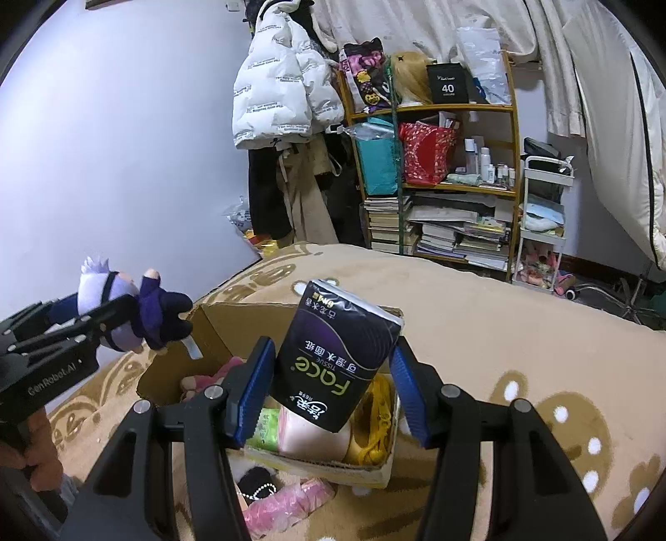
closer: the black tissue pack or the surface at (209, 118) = the black tissue pack
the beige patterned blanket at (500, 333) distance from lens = 298 mm
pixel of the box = (233, 321)
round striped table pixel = not visible
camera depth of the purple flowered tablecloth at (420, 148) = purple flowered tablecloth not found
